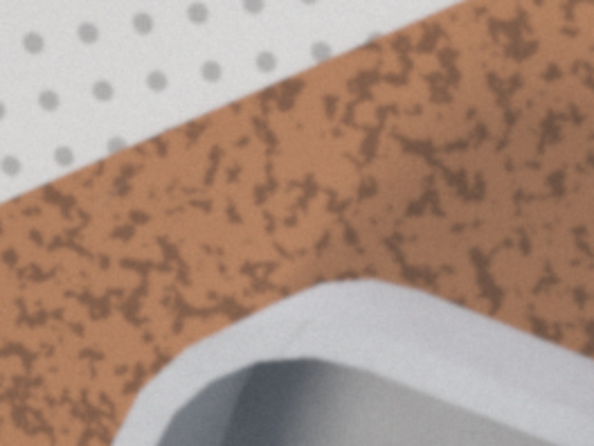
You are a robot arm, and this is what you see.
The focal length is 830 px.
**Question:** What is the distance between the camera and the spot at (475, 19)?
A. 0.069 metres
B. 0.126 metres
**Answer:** B. 0.126 metres

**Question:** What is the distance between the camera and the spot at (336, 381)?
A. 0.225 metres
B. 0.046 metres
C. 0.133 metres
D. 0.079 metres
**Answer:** C. 0.133 metres

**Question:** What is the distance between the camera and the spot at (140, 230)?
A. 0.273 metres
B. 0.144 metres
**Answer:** B. 0.144 metres

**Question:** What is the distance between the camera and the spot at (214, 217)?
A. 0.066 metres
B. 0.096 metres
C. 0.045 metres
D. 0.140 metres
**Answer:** D. 0.140 metres

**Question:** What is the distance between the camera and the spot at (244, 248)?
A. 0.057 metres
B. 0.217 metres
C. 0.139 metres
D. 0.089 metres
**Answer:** C. 0.139 metres

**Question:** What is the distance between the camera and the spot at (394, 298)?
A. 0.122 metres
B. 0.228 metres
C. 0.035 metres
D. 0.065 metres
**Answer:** A. 0.122 metres

